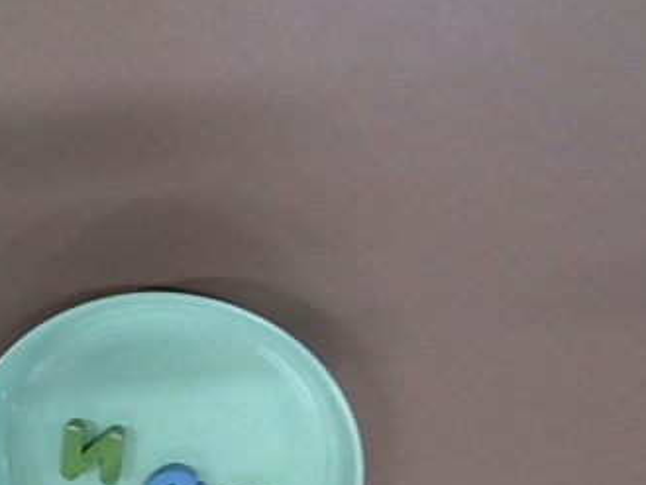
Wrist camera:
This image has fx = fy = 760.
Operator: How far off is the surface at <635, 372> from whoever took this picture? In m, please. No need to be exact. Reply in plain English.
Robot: The distance between the lens and the surface at <635, 372> is 0.40 m.
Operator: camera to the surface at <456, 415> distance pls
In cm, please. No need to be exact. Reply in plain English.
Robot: The surface at <456, 415> lies at roughly 40 cm from the camera.
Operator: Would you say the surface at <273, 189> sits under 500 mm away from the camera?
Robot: Yes
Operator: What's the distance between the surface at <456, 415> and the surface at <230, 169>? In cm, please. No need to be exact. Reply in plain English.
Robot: The direct distance between the surface at <456, 415> and the surface at <230, 169> works out to 17 cm.
